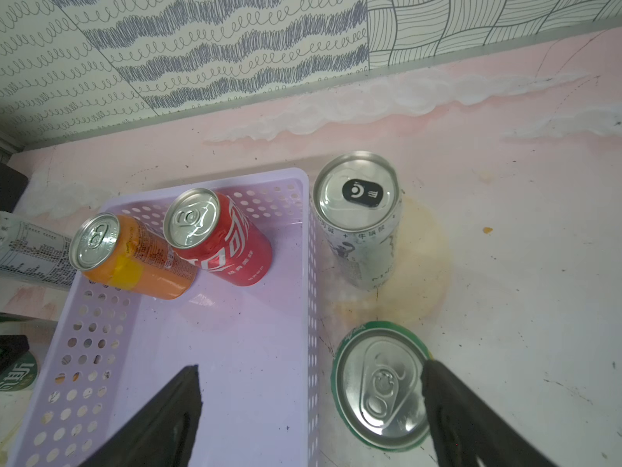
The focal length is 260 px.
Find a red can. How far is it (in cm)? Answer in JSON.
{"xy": [212, 234], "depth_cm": 21.6}
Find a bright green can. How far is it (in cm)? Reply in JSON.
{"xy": [18, 323], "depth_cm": 26.1}
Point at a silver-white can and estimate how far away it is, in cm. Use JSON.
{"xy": [5, 240], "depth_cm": 24.3}
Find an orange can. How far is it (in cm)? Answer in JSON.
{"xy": [119, 253], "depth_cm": 23.8}
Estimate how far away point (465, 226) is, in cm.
28.0
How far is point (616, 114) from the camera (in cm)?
28.6
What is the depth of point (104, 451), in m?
0.06
